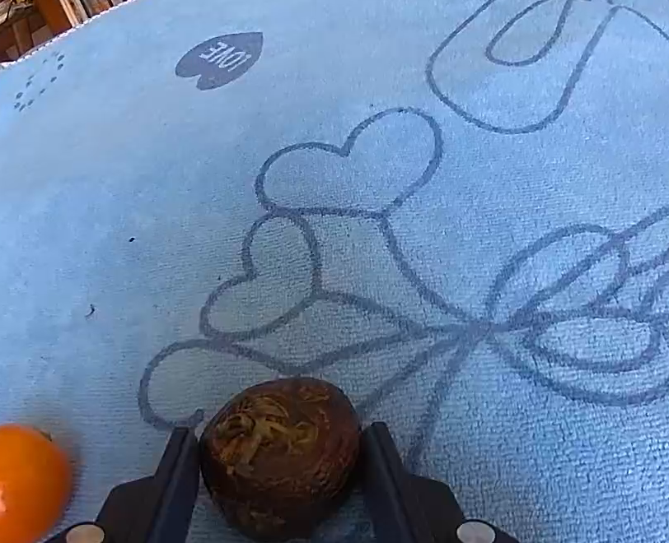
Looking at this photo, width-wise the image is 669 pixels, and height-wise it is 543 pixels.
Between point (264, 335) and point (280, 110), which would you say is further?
point (280, 110)

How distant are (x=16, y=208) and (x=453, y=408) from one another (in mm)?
253

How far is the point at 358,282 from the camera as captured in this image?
159 millimetres

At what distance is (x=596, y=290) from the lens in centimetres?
14.0

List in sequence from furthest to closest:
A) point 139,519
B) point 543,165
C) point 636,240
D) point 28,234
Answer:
point 28,234, point 543,165, point 636,240, point 139,519

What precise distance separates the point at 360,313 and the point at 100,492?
0.312 ft

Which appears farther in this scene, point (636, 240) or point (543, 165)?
point (543, 165)

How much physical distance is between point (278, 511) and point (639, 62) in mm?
252

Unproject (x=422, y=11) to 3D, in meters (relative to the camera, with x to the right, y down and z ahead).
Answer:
(0.059, -0.166, 0.291)

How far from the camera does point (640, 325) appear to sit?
0.420ft

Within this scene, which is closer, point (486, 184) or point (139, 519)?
point (139, 519)

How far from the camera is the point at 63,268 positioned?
202mm

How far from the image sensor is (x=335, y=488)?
106 mm

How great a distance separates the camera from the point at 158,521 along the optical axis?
0.08 m

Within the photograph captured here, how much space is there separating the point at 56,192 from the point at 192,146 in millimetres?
83

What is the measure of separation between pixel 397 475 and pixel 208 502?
0.183ft

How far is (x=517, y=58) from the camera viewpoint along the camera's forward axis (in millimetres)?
223

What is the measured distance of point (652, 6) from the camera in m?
0.24

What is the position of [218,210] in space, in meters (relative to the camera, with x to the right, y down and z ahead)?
(-0.046, -0.025, 0.199)

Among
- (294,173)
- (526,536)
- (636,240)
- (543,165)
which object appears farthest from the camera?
(294,173)

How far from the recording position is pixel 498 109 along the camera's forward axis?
0.662 feet

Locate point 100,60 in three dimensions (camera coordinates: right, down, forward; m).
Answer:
(-0.190, -0.182, 0.367)

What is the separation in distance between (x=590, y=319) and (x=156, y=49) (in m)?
0.35
